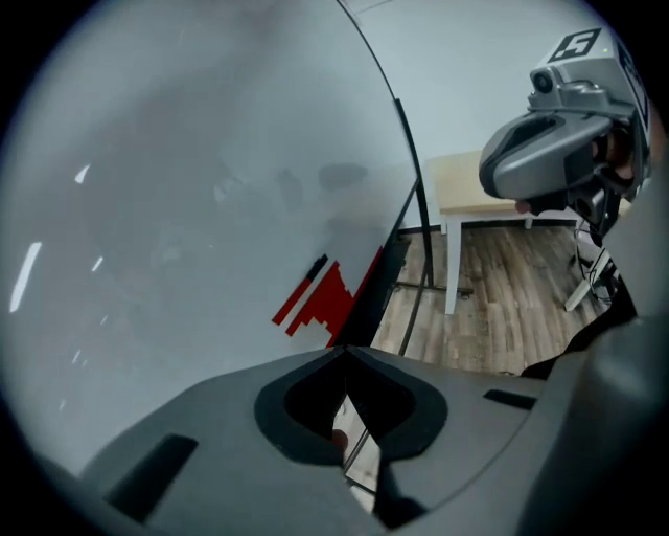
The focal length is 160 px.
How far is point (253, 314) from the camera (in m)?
0.12
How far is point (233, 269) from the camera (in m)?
0.11
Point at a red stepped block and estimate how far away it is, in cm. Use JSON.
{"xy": [332, 305], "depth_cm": 20.4}
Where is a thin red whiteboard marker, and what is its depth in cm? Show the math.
Location: (301, 290)
Edge pixels: (275, 323), (325, 256)
Span in the image = √((325 − 275)² + (323 − 256)²) = 84 px
Real span ≈ 9.3 cm
Distance = focal length × real span / span in the image = 160 × 9.3 / 84 = 17.7 cm
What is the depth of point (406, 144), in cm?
44.3
